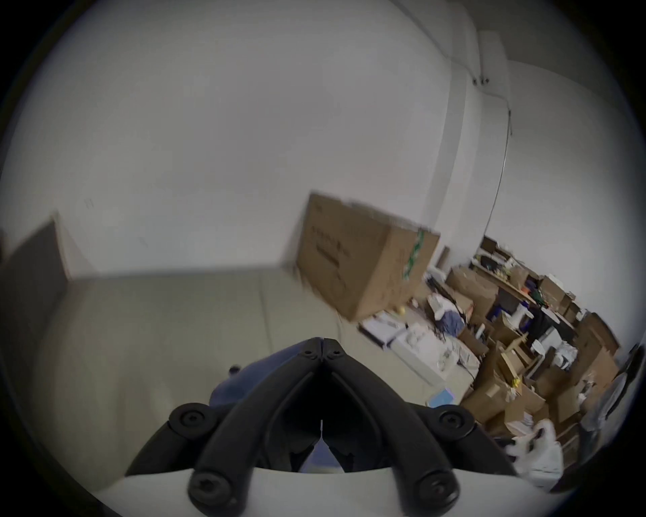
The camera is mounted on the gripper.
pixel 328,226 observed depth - 88.2 cm
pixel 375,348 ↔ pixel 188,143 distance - 121.8 cm
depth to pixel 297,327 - 73.8 cm
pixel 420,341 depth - 71.7 cm
